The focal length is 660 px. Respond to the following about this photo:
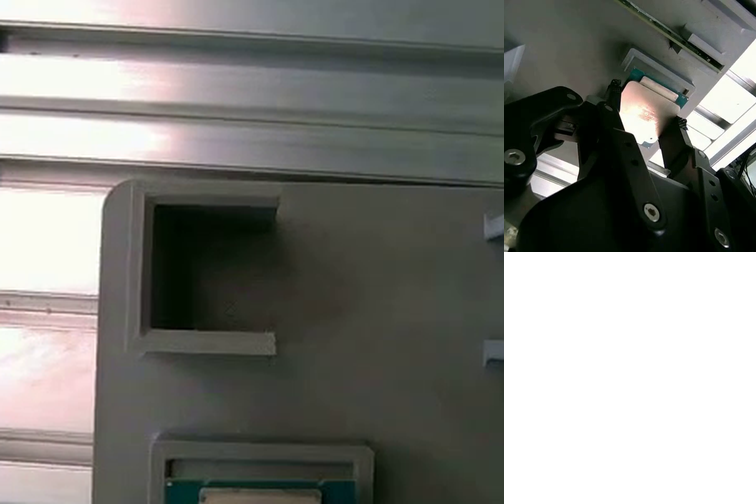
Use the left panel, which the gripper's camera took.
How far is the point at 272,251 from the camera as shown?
0.185 meters

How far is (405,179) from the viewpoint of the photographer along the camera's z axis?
0.196m

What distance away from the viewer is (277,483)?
6.24 inches

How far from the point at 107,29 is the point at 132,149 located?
0.122ft

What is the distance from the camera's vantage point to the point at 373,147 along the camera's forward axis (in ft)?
0.647

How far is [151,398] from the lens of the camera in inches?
7.03

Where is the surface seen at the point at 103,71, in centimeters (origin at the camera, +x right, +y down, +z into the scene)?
(-4.4, -5.3, 19.8)

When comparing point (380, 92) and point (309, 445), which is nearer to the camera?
point (309, 445)

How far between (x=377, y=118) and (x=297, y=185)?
3.3cm

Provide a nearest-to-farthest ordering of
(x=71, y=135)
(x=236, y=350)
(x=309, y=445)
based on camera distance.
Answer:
(x=236, y=350), (x=309, y=445), (x=71, y=135)

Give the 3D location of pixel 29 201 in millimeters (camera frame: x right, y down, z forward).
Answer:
(-65, -15, 192)

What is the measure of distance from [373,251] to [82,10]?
0.111 metres

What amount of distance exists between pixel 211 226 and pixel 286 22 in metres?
0.069

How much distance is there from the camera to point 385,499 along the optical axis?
0.177 metres

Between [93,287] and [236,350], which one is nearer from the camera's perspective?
[236,350]

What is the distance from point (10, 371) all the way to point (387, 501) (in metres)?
0.113

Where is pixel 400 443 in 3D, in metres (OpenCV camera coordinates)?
(0.041, 0.053, 0.180)

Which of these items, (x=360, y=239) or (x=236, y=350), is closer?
(x=236, y=350)

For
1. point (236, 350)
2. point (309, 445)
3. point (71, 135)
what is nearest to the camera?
point (236, 350)

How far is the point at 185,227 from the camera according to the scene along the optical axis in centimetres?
17.7

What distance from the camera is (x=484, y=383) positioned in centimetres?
18.3

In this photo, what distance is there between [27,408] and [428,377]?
114 millimetres

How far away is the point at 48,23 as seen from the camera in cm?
19.8
